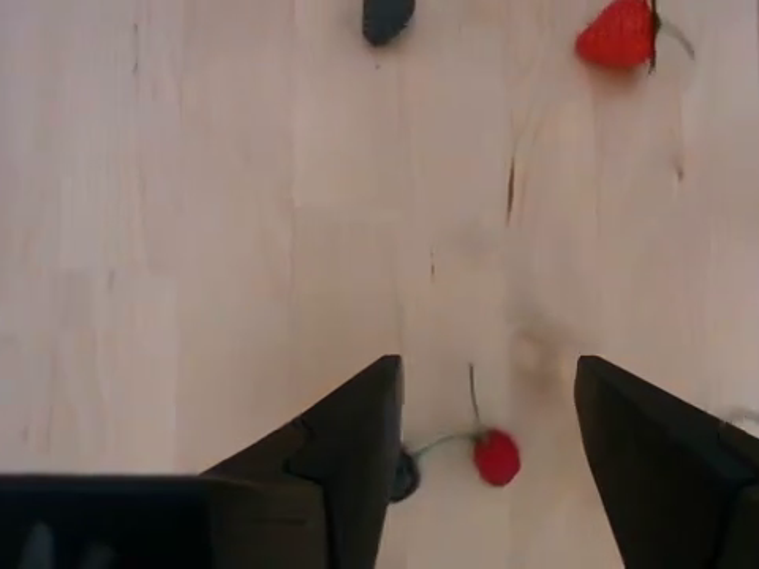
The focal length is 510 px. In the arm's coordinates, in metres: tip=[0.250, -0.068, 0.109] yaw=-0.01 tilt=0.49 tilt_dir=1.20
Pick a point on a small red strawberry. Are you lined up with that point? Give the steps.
Small red strawberry: at (615, 41)
Going straight down, the gripper lands at: (409, 363)
Error right in the image: about 0.093 m
Error up in the image: about 0.146 m
Image right, in the arm's axes = (cos(yaw), sin(yaw)) = (cos(-0.01), sin(-0.01)) = (1.000, -0.010)
Image up, in the arm's axes = (-sin(yaw), cos(yaw)) = (0.010, 1.000)
Move = error right * image right + error up * image up = 0.093 * (1.000, -0.010) + 0.146 * (0.010, 1.000) = (0.094, 0.145) m
Target = tip + move = (0.250, -0.068) + (0.094, 0.145) = (0.344, 0.077) m
Length of the move = sqrt(0.094^2 + 0.145^2) = 0.173 m
Lined up (within 0.02 m)? 0.173 >= 0.02, so no
